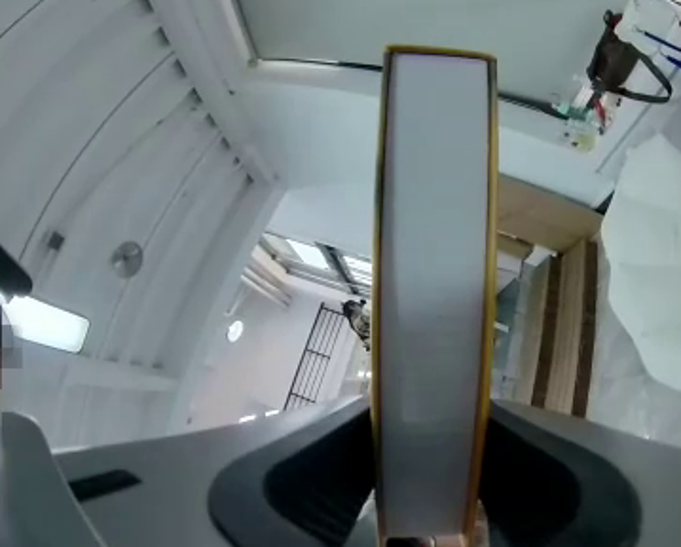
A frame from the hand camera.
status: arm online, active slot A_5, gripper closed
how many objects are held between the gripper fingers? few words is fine Just one
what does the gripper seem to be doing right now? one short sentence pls It seems to be holding a thick book, probably to move it or put it away.
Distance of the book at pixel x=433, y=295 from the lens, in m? 0.08m
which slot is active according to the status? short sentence The active slot is A_5.
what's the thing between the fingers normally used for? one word Reading
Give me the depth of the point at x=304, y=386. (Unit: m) 6.96m
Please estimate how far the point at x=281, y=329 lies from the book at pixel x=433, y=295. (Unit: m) 7.59m
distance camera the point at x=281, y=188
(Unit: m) 3.04m
